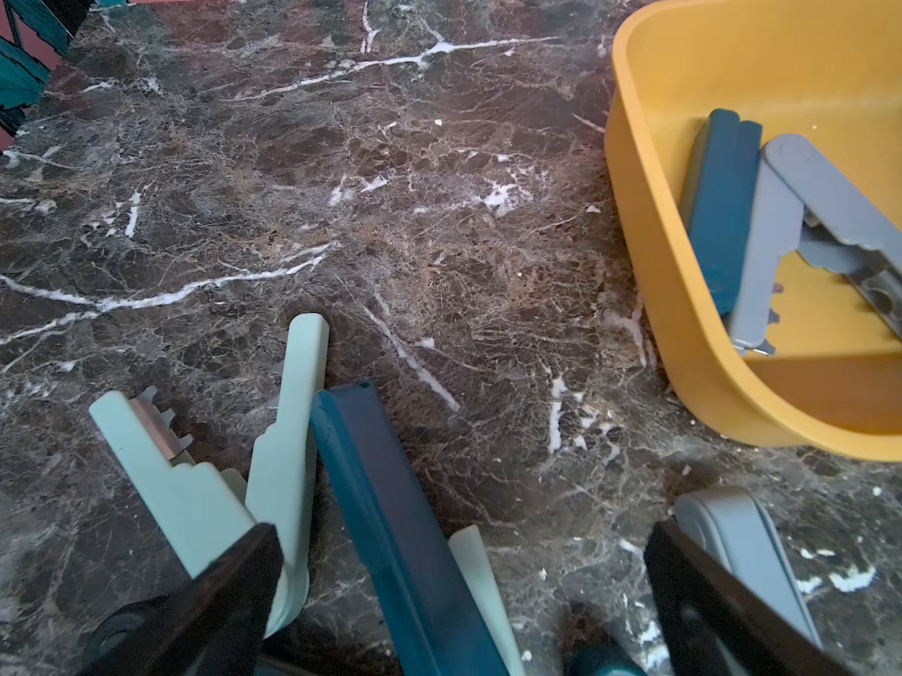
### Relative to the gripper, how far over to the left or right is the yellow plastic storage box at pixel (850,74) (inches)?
10.6 in right

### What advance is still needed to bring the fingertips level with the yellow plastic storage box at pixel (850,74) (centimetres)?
Around 24.3 cm

